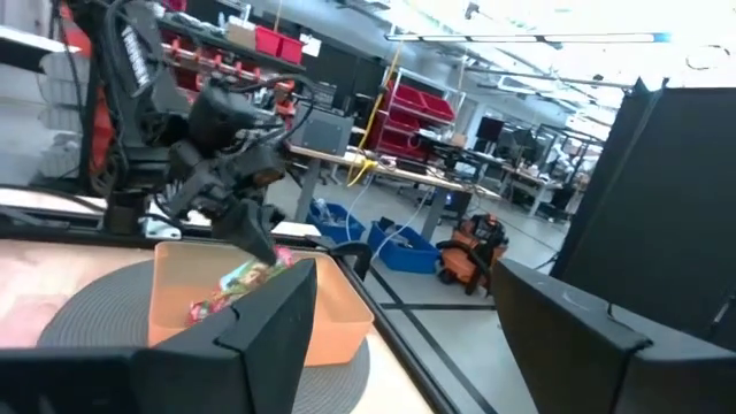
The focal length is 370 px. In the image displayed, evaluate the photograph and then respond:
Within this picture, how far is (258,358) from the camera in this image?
2.46 inches

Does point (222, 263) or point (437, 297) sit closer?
point (222, 263)

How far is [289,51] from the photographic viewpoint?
2.11 m

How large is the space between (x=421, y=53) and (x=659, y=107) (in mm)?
3727

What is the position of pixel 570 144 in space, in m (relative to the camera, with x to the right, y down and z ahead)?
(2.894, -0.932, 5.281)

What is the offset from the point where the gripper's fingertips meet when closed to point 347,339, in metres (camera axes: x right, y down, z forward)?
(-0.037, 0.141, 0.343)

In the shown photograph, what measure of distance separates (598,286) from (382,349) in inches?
82.42

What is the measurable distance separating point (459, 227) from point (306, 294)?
2.97 m

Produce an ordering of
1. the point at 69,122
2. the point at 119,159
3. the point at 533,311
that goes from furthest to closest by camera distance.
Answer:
1. the point at 69,122
2. the point at 119,159
3. the point at 533,311

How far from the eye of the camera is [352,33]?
497.1 centimetres

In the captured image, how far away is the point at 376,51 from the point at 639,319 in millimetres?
5510

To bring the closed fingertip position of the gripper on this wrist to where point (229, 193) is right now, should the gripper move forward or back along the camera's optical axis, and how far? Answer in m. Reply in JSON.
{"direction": "forward", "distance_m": 0.306}

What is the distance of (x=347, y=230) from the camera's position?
9.578ft

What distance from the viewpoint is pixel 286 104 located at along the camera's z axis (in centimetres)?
219.1

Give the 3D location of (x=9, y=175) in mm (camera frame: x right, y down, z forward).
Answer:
(-2107, -198, 2142)

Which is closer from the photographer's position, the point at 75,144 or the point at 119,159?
the point at 119,159

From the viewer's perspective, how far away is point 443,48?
5.24m

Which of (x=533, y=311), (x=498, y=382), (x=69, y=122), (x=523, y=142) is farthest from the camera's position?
(x=523, y=142)

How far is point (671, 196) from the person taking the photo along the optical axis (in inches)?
70.90

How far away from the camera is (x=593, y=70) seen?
4.78 m

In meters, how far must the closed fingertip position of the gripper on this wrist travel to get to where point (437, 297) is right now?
2.68

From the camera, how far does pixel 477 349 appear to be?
7.223 feet

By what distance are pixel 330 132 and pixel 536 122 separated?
13.843ft

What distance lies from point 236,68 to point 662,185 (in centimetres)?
232.6

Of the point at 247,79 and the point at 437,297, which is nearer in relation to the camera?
the point at 247,79

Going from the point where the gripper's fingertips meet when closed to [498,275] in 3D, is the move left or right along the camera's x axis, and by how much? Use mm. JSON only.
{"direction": "right", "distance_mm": 25}

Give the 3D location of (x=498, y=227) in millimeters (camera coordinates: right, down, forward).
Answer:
(985, 137, 2821)
